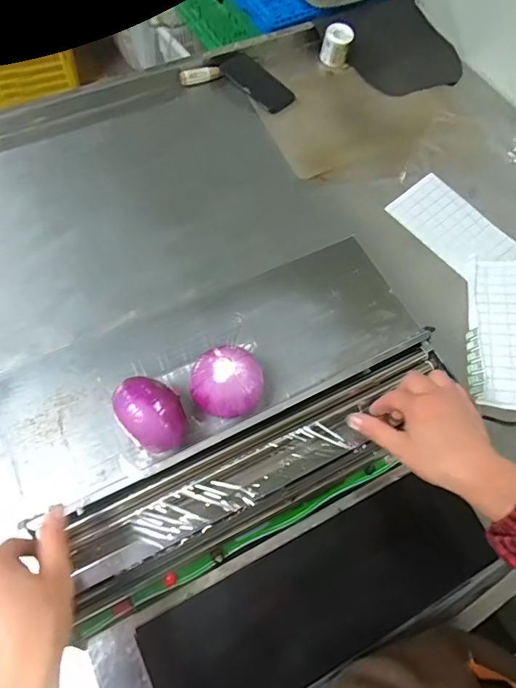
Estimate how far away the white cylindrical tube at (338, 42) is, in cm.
99.5
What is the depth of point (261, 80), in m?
0.95
